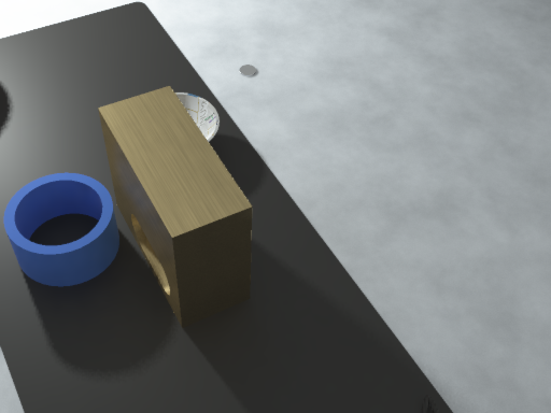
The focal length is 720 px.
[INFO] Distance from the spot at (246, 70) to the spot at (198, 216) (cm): 35
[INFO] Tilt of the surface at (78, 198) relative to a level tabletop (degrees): 90
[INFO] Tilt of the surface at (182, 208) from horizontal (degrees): 0
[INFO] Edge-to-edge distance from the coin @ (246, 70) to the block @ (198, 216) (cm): 18
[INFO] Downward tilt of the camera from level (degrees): 50
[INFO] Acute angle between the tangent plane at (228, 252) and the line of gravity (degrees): 0
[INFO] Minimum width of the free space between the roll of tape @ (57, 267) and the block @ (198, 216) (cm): 1
